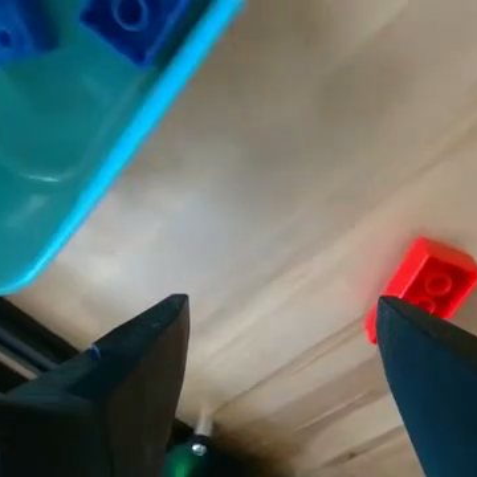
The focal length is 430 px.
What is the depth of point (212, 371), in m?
0.298
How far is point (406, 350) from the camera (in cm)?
9.2
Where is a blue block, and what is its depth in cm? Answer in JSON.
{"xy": [0, 28], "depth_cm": 17.5}
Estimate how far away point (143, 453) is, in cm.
7.1
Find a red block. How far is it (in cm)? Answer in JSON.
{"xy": [439, 273], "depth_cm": 22.2}
